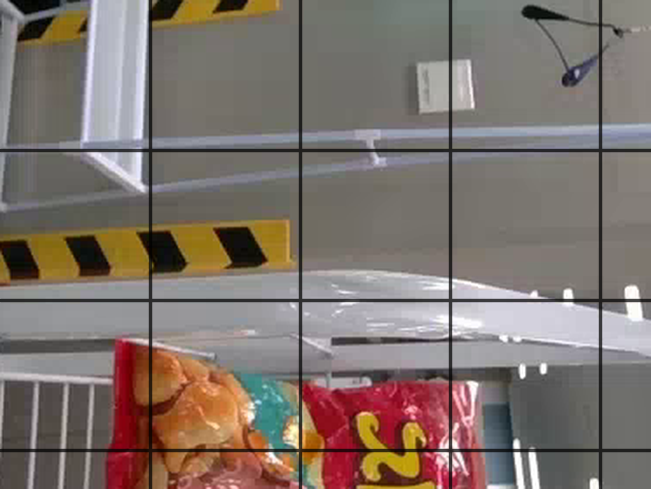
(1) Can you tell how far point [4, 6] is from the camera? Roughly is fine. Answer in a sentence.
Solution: From the viewpoint of this photo, point [4, 6] is 1.7 m away.
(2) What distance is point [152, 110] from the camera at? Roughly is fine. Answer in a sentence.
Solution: Seen from the camera, point [152, 110] lies at a depth of 1.7 m.
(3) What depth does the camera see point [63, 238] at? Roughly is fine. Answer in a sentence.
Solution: From the lens, point [63, 238] is about 1.6 m away.
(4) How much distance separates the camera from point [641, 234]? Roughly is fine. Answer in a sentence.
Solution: Point [641, 234] lies at roughly 1.5 m from the camera.
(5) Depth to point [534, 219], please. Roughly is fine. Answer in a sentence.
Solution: Relative to the camera, point [534, 219] sits at a depth of 1.5 m.
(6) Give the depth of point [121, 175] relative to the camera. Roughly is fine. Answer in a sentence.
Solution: The scene depth at point [121, 175] is 1.4 m.
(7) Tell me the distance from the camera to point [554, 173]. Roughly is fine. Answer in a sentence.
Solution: From where the picture was taken, point [554, 173] is about 1.5 m away.
